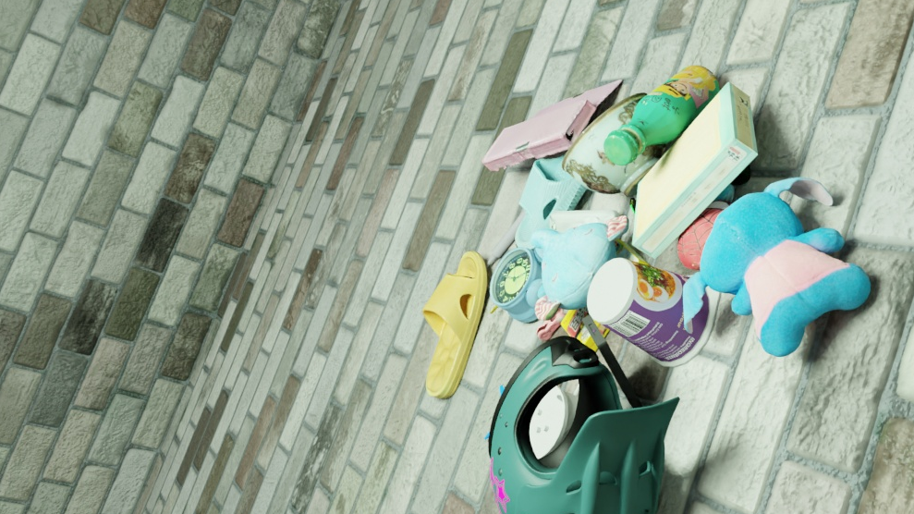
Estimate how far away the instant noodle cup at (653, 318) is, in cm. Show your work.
Opposite edges: (590, 282), (708, 337)
Actual size ≈ 16.0 cm
Size in the image = sqrt((708 - 590)^2 + (337 - 282)^2) = 130 px
Focal length ≈ 850 px
Distance = focal length * actual size / size in the image = 850 * 16.0 / 130 = 104.6 cm
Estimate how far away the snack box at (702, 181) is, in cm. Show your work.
Opposite edges: (751, 108), (632, 240)
Actual size ≈ 22.1 cm
Size in the image = sqrt((751 - 632)^2 + (240 - 108)^2) = 178 px
Distance = focal length * actual size / size in the image = 850 * 22.1 / 178 = 105.5 cm
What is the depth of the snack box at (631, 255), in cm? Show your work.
Opposite edges: (636, 249), (575, 337)
Actual size ≈ 15.1 cm
Size in the image = sqrt((636 - 575)^2 + (337 - 249)^2) = 107 px
Distance = focal length * actual size / size in the image = 850 * 15.1 / 107 = 120.0 cm
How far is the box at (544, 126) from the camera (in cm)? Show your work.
Opposite edges: (487, 151), (622, 83)
Actual size ≈ 25.3 cm
Size in the image = sqrt((622 - 487)^2 + (151 - 83)^2) = 151 px
Distance = focal length * actual size / size in the image = 850 * 25.3 / 151 = 142.4 cm
